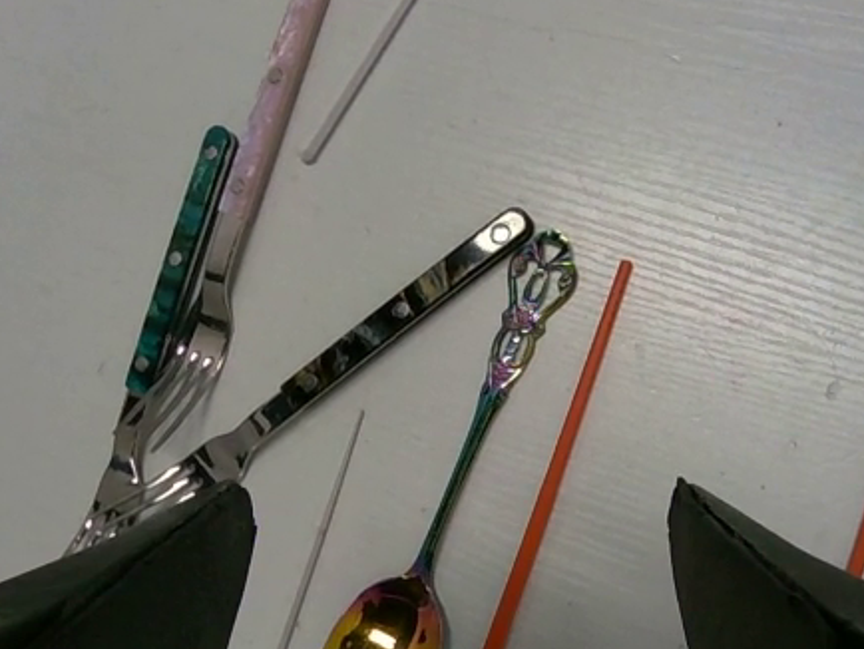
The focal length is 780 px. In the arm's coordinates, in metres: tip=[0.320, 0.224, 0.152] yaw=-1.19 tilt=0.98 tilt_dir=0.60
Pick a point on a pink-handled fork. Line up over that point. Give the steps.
Pink-handled fork: pixel (263, 124)
Going straight down, the gripper lands at: (590, 485)
Gap right in the picture ≈ -0.130 m
Gap up in the picture ≈ 0.143 m
Picture right, in the arm's axes = (cos(yaw), sin(yaw)) = (cos(-1.19), sin(-1.19)) = (0.372, -0.928)
Picture up, in the arm's axes = (-sin(yaw), cos(yaw)) = (0.928, 0.372)
Move = gap right × picture right + gap up × picture up = -0.130 × (0.372, -0.928) + 0.143 × (0.928, 0.372) = (0.084, 0.174) m
Goal = tip + move = (0.320, 0.224) + (0.084, 0.174) = (0.404, 0.398) m
Distance to move = √(0.084² + 0.174²) = 0.193 m
Lined up before the move (within 0.02 m)? 0.193 ≥ 0.02, so no
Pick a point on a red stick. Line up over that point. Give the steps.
Red stick: pixel (540, 504)
Going straight down, the gripper lands at: (590, 485)
Gap right in the picture ≈ -0.018 m
Gap up in the picture ≈ -0.008 m
Picture right, in the arm's axes = (cos(yaw), sin(yaw)) = (cos(-1.19), sin(-1.19)) = (0.372, -0.928)
Picture up, in the arm's axes = (-sin(yaw), cos(yaw)) = (0.928, 0.372)
Move = gap right × picture right + gap up × picture up = -0.018 × (0.372, -0.928) + (-0.008) × (0.928, 0.372) = (-0.014, 0.014) m
Goal = tip + move = (0.320, 0.224) + (-0.014, 0.014) = (0.306, 0.238) m
Distance to move = √((-0.014)² + 0.014²) = 0.01980 m
Lined up before the move (within 0.02 m)? 0.01980 < 0.02, so yes
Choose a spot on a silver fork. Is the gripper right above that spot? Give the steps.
Silver fork: pixel (331, 355)
Going straight down, the gripper lands at: (590, 485)
Gap right in the picture ≈ -0.098 m
Gap up in the picture ≈ 0.048 m
Picture right, in the arm's axes = (cos(yaw), sin(yaw)) = (cos(-1.19), sin(-1.19)) = (0.372, -0.928)
Picture up, in the arm's axes = (-sin(yaw), cos(yaw)) = (0.928, 0.372)
Move = gap right × picture right + gap up × picture up = -0.098 × (0.372, -0.928) + 0.048 × (0.928, 0.372) = (0.008, 0.109) m
Goal = tip + move = (0.320, 0.224) + (0.008, 0.109) = (0.328, 0.333) m
Distance to move = √(0.008² + 0.109²) = 0.109 m
Lined up (within 0.02 m)? 0.109 ≥ 0.02, so no
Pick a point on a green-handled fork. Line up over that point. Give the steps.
Green-handled fork: pixel (174, 287)
Going straight down, the gripper lands at: (590, 485)
Gap right in the picture ≈ -0.171 m
Gap up in the picture ≈ 0.078 m
Picture right, in the arm's axes = (cos(yaw), sin(yaw)) = (cos(-1.19), sin(-1.19)) = (0.372, -0.928)
Picture up, in the arm's axes = (-sin(yaw), cos(yaw)) = (0.928, 0.372)
Move = gap right × picture right + gap up × picture up = -0.171 × (0.372, -0.928) + 0.078 × (0.928, 0.372) = (0.009, 0.188) m
Goal = tip + move = (0.320, 0.224) + (0.009, 0.188) = (0.329, 0.412) m
Distance to move = √(0.009² + 0.188²) = 0.188 m
Lined up before the move (within 0.02 m)? 0.188 ≥ 0.02, so no
